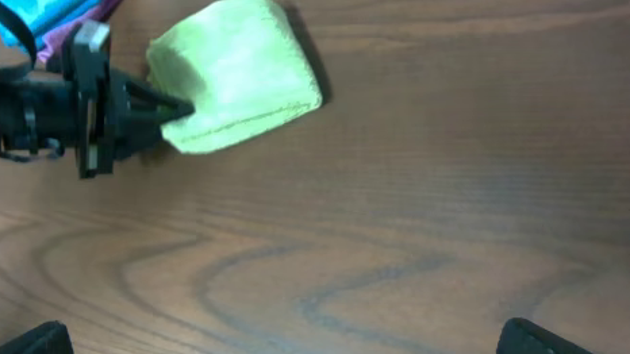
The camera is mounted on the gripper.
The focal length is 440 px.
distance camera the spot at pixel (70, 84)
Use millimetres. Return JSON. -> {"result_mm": 323}
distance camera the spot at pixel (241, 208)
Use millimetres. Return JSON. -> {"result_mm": 372}
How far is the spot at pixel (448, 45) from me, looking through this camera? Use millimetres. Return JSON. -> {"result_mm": 367}
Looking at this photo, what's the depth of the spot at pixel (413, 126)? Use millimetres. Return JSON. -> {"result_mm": 350}
